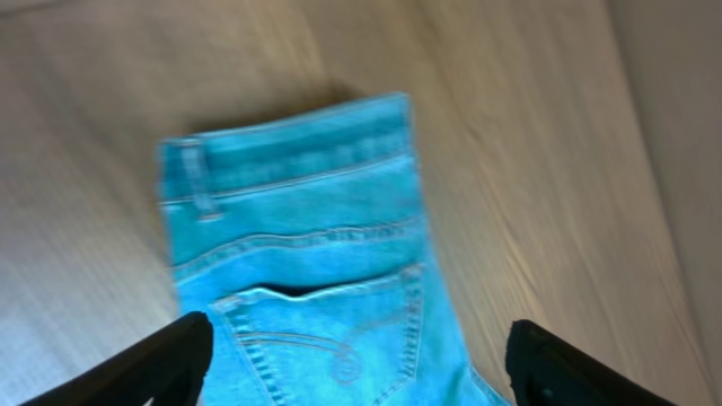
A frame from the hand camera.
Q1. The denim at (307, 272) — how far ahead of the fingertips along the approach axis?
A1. Approximately 6.6 inches.

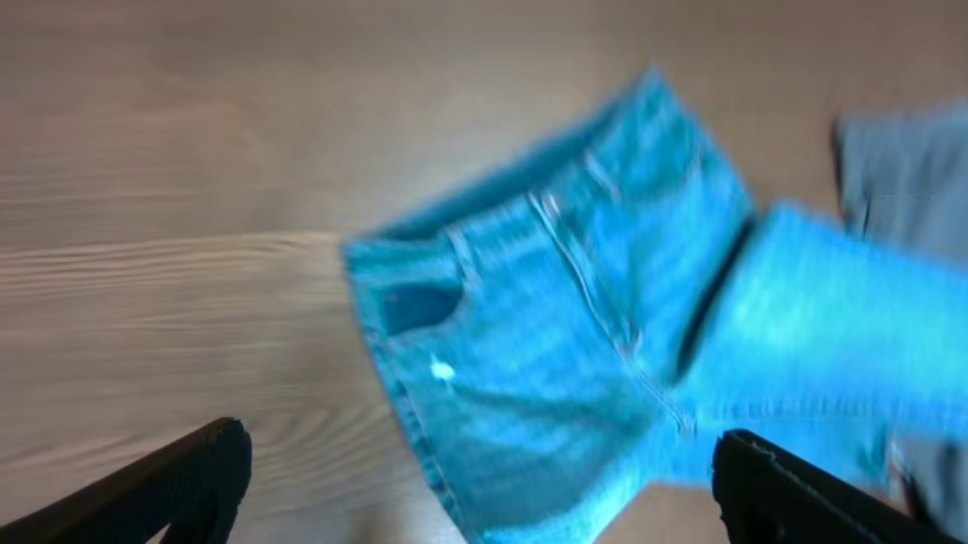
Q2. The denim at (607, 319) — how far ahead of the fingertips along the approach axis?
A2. Approximately 13.0 inches.

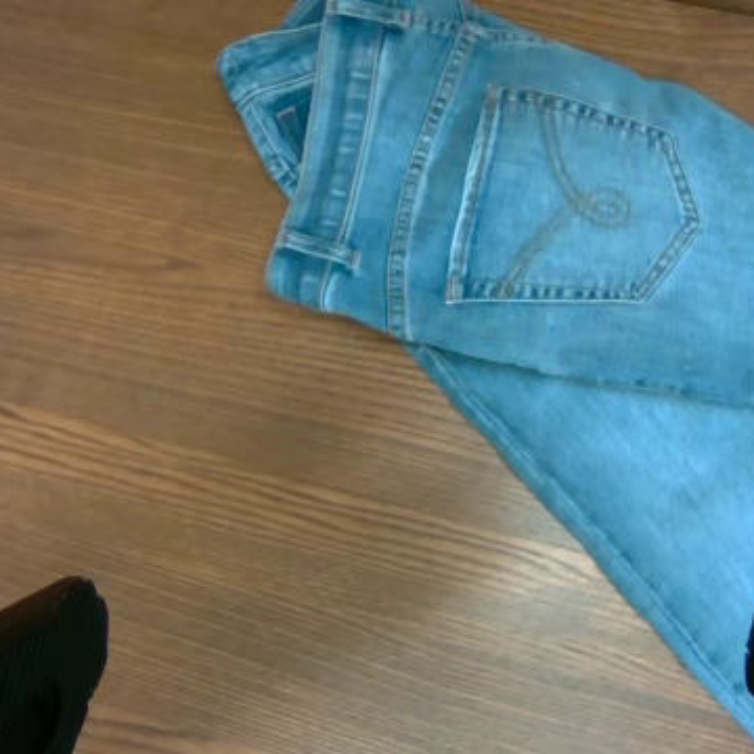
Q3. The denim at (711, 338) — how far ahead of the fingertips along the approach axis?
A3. Approximately 12.1 inches.

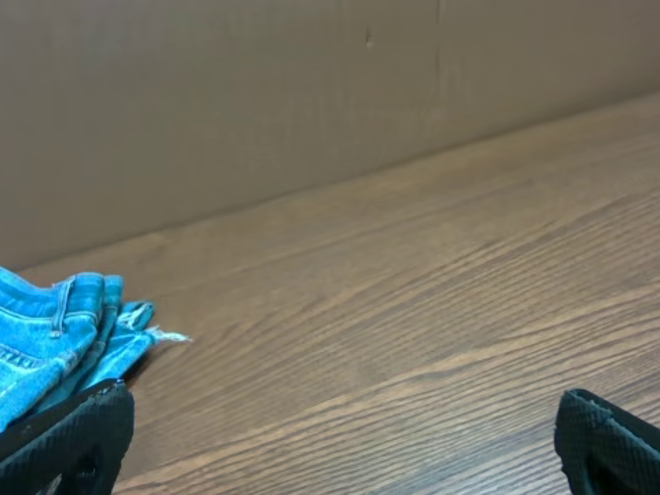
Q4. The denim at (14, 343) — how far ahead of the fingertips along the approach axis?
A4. Approximately 8.0 inches.

